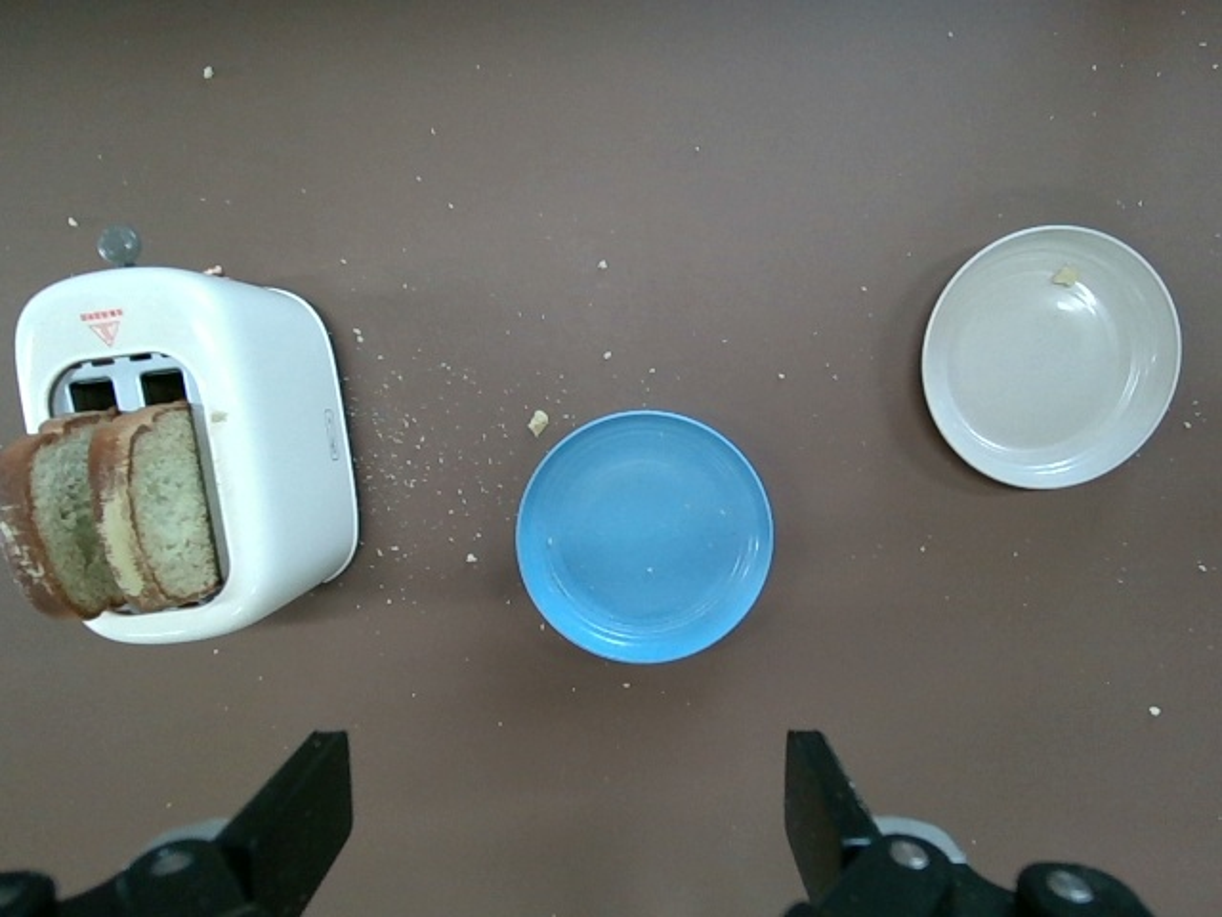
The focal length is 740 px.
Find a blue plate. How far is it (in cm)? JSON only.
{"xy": [642, 516], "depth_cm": 58.6}
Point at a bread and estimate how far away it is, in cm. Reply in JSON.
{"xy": [52, 549], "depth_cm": 36.7}
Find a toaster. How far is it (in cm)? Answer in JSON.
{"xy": [125, 339], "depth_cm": 41.7}
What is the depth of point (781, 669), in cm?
60.7
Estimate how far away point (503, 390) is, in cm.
58.1
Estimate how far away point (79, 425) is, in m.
0.397
